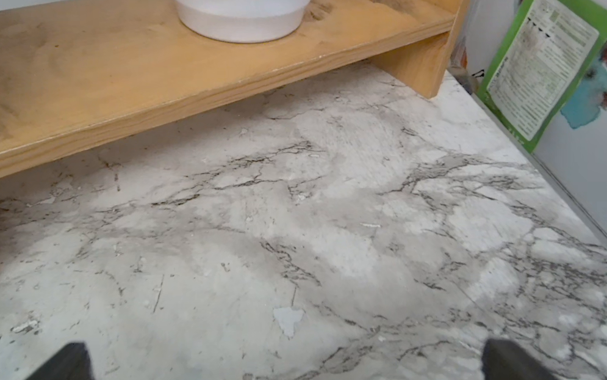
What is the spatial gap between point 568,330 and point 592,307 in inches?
1.03

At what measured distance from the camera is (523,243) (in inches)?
11.09

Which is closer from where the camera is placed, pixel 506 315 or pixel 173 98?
pixel 173 98

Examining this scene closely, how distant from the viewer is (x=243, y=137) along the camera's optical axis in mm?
313

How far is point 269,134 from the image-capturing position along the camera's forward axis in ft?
1.050

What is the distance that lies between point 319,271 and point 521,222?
0.494 ft

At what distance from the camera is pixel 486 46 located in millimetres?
462

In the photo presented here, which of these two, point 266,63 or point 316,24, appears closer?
point 266,63

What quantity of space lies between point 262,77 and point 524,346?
195 millimetres

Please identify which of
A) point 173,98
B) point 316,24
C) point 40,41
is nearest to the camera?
point 173,98

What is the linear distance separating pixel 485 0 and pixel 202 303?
0.436 meters

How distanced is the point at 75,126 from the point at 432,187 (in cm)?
23.4

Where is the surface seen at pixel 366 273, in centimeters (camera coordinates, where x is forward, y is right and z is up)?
(24.7, 3.6, -4.3)

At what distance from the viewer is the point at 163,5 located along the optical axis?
284 millimetres

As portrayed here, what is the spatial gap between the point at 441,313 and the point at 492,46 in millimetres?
331

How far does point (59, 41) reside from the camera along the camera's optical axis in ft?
0.766

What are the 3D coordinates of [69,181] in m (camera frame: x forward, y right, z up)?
(0.260, -0.153, 0.006)

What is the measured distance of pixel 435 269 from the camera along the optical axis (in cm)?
25.6

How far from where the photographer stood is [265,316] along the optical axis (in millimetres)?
220

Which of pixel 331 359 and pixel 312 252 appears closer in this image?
pixel 331 359

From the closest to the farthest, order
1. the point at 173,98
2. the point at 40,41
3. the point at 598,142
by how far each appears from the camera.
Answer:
the point at 173,98, the point at 40,41, the point at 598,142

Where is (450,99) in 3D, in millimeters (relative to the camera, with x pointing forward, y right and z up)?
(387, 137, 81)

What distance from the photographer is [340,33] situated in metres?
0.286
